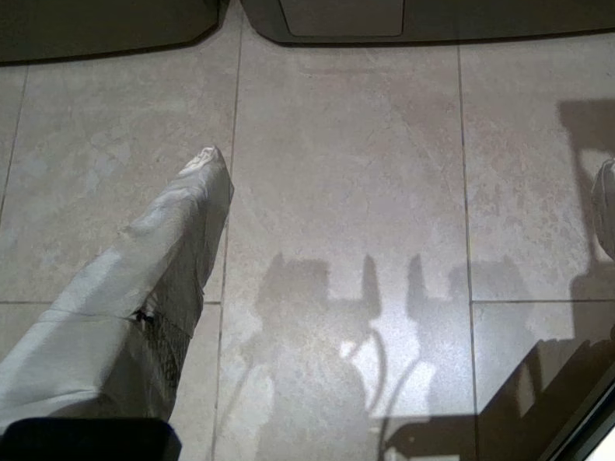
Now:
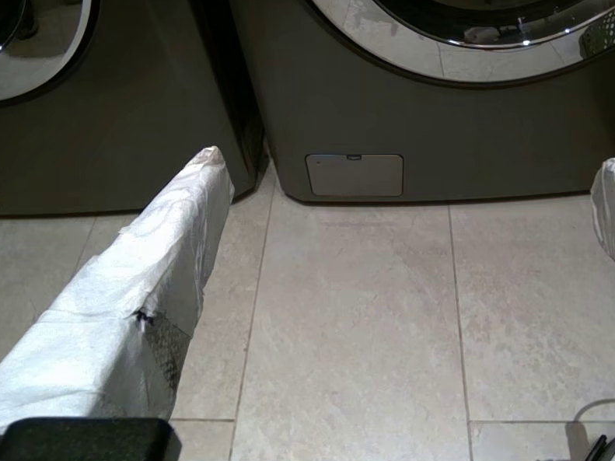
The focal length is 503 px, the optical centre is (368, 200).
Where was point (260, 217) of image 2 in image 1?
[228, 62]
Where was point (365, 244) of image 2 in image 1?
[358, 97]
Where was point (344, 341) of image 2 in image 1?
[336, 215]
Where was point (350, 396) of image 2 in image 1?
[343, 275]
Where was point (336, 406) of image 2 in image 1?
[328, 287]
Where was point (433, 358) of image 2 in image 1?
[435, 234]
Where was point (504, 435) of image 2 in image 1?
[508, 315]
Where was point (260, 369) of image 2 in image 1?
[243, 248]
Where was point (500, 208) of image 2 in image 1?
[521, 49]
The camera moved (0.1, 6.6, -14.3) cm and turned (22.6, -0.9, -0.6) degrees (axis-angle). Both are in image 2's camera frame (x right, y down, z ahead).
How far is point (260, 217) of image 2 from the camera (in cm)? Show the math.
In image 1: (228, 62)
Lens distortion: small
Without the rotation = (228, 62) rotated by (-22.6, 0.9, 0.6) degrees = (241, 263)
Disparity in y = 263 − 217 = 46 px
Pixels from centre = 263 − 200 = 63 px
Depth = (focal length × move down − pixels from centre × move ahead) / disparity = (503 × 6.6 − 63 × (-14.3)) / 46 = (3319.8 − (-900.9)) / 46 = 4220.7 / 46 = 91.8 cm
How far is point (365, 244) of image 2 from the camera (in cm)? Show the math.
In image 1: (358, 97)
Lens distortion: small
Without the rotation = (358, 97) rotated by (-22.6, 0.9, 0.6) degrees = (366, 298)
Disparity in y = 298 − 244 = 54 px
Pixels from centre = 298 − 200 = 98 px
Depth = (focal length × move down − pixels from centre × move ahead) / disparity = (503 × 6.6 − 98 × (-14.3)) / 54 = (3319.8 − (-1401.4)) / 54 = 4721.2 / 54 = 87.4 cm
